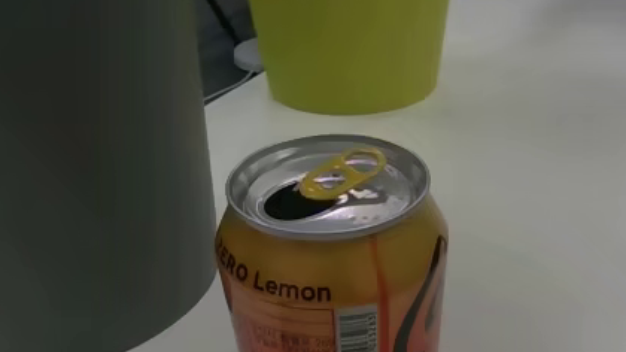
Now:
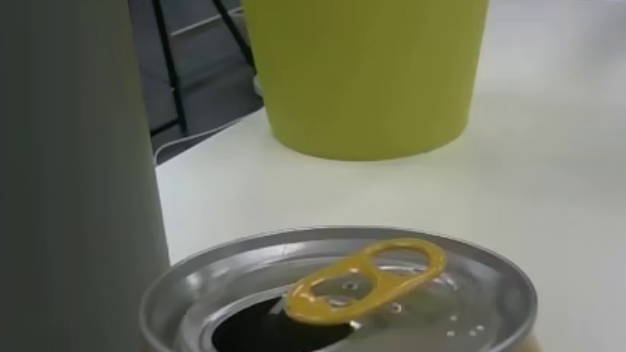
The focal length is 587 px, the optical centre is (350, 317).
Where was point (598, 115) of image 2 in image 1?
[546, 77]
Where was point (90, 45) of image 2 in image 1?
[174, 18]
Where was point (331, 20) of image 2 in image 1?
out of view
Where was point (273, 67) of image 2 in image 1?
[274, 36]
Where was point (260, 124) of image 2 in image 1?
[261, 87]
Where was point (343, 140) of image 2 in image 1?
[332, 98]
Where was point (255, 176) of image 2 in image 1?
[260, 128]
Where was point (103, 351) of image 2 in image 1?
[173, 235]
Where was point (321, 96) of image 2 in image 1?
[314, 60]
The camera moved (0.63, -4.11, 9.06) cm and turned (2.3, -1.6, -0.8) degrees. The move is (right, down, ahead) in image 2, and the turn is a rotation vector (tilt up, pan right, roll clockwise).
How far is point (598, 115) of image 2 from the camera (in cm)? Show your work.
Match in image 1: (546, 77)
Lens distortion: small
With the camera's turn undone = (546, 77) rotated by (-2.3, 1.6, 0.8) degrees = (564, 105)
Parallax in x = 564 - 598 = -34 px
Pixels from centre = 564 - 350 = 214 px
Depth = (focal length * move right - pixels from centre * move ahead) / parallax = (587 * 0.63 - 214 * 9.06) / (-34) = (369.81 - 1938.84) / (-34) = -1569.03 / (-34) = 46.1 cm
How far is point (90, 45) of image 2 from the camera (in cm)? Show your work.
Match in image 1: (174, 18)
Lens distortion: small
With the camera's turn undone = (174, 18) rotated by (-2.3, 1.6, 0.8) degrees = (199, 47)
Parallax in x = 199 - 90 = 109 px
Pixels from centre = 199 - 350 = -151 px
Depth = (focal length * move right - pixels from centre * move ahead) / parallax = (587 * 0.63 - (-151) * 9.06) / 109 = (369.81 - (-1368.06)) / 109 = 1737.87 / 109 = 15.9 cm
